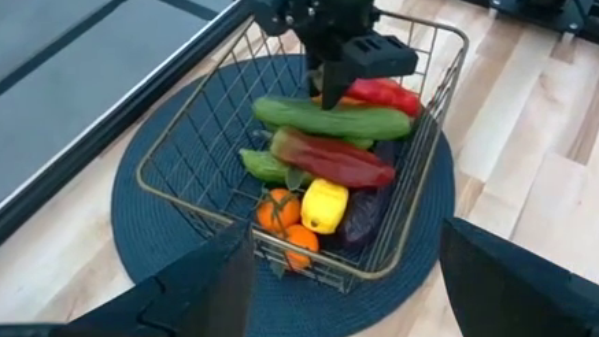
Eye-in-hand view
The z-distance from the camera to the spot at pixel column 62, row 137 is 165.1cm.
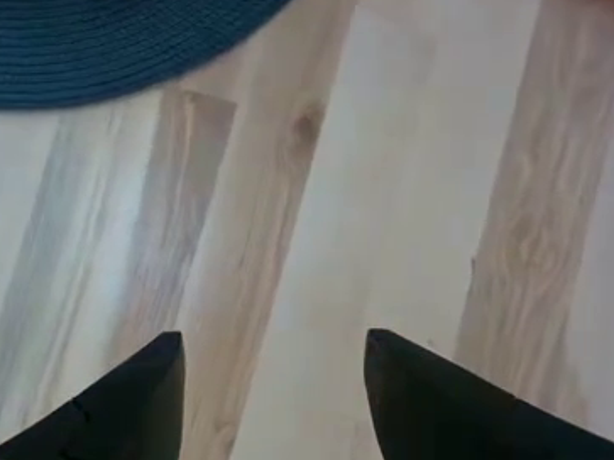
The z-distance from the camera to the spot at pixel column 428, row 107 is 28.6cm.
